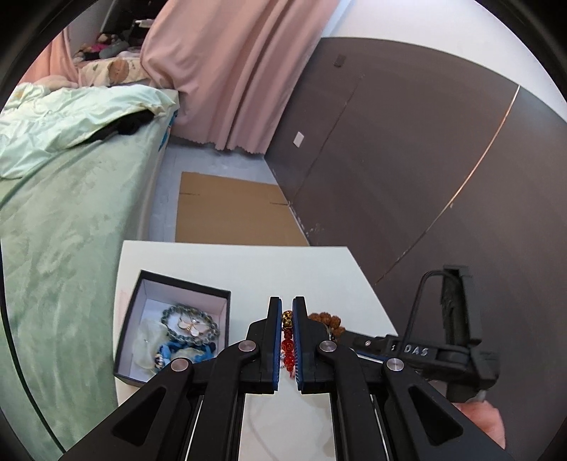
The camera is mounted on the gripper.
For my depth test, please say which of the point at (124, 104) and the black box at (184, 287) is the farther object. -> point at (124, 104)
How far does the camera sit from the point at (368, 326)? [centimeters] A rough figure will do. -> 34
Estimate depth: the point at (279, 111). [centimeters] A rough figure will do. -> 142
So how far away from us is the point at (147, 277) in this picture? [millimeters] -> 198
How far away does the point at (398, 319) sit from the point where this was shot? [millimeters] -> 691
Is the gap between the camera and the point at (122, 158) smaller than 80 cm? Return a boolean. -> True
